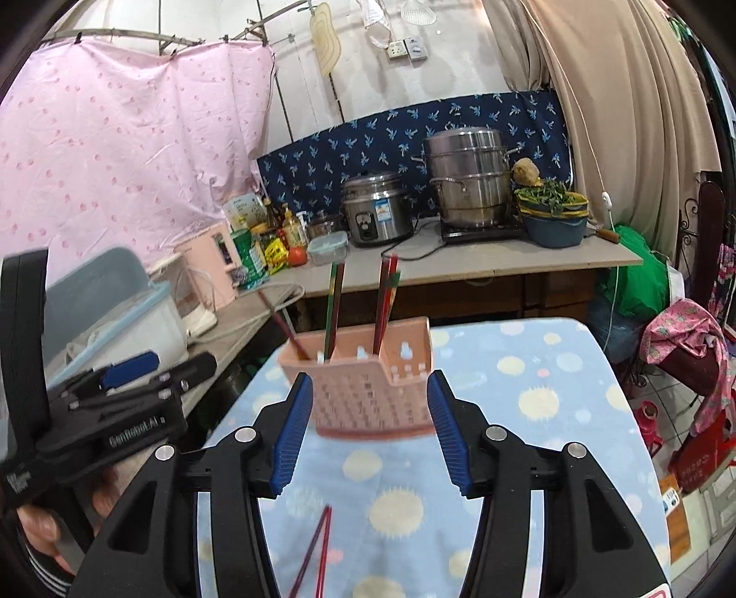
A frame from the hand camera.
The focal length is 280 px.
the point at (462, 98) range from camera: 88.6 cm
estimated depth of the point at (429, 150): 79.8 cm
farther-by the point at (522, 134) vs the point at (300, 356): 50.5 cm
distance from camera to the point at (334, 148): 112.0 cm
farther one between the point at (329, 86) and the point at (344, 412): the point at (329, 86)
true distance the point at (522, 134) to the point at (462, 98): 28.9 cm
